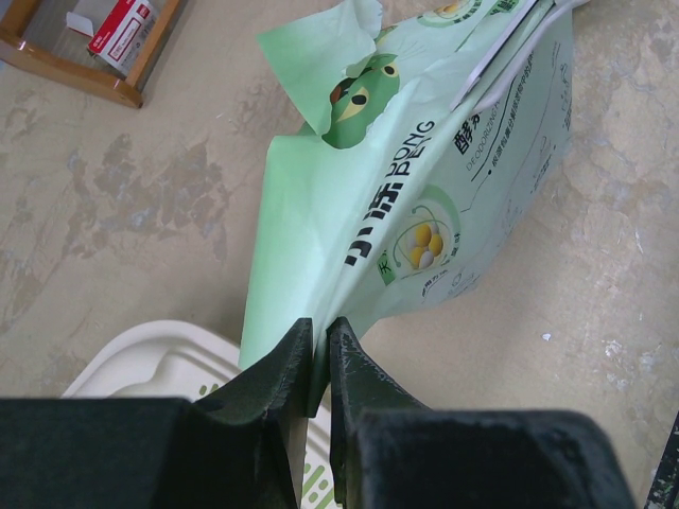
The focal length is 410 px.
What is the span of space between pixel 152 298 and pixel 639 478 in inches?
15.97

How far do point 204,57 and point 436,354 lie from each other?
1.155 ft

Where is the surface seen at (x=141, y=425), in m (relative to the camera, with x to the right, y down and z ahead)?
(-0.016, 0.013, 0.033)

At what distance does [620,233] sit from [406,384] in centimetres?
20.0

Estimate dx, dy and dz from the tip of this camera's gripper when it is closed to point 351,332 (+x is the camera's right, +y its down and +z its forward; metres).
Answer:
(0.010, -0.002, -0.020)

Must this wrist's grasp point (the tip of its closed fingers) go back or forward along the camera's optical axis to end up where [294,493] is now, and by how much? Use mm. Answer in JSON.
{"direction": "back", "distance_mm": 60}

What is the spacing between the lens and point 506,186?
204mm

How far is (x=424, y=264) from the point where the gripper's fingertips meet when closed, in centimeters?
5.3

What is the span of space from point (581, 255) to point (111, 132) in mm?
441

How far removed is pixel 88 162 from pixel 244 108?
0.551 ft

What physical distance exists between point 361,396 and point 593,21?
40.1 centimetres

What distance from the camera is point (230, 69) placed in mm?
394

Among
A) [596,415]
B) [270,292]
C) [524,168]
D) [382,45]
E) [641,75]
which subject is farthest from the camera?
[641,75]

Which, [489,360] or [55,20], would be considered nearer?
[489,360]

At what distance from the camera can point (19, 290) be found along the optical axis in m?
0.395

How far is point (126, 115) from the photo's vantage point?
406 millimetres

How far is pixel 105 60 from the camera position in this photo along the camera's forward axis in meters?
0.379

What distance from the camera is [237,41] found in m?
0.398

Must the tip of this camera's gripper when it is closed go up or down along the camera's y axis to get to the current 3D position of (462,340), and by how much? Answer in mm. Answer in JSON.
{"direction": "down", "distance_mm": 39}

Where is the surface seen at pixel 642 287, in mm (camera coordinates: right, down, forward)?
(221, 22, 304)

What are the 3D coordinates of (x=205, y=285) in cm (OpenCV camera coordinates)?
(-12.3, 2.4, 36.3)

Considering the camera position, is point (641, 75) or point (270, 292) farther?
point (641, 75)

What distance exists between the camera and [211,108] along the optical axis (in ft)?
1.281

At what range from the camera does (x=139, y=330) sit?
276 millimetres

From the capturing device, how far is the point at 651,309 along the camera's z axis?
0.985 ft

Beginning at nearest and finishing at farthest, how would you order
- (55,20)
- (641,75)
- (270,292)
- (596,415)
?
(270,292) < (596,415) < (641,75) < (55,20)

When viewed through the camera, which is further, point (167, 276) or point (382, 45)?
point (167, 276)
